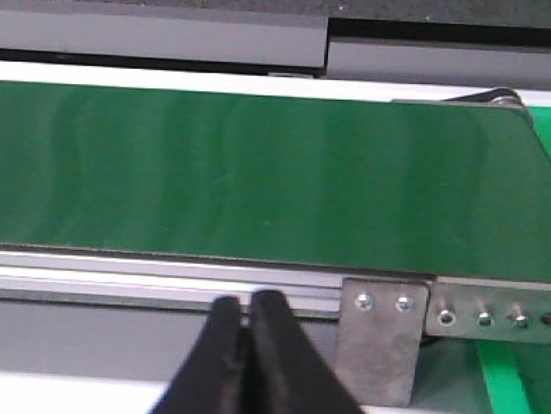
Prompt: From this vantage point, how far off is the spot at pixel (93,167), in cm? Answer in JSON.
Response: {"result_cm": 32.4}

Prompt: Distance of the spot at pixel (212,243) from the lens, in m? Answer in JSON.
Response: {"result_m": 0.284}

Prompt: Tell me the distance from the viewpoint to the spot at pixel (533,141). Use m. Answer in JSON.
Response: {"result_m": 0.367}

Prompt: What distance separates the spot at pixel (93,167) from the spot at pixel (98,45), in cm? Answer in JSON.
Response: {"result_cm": 28.8}

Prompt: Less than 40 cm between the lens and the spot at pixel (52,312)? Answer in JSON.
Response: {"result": true}

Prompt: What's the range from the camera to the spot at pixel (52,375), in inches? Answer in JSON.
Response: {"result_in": 12.4}

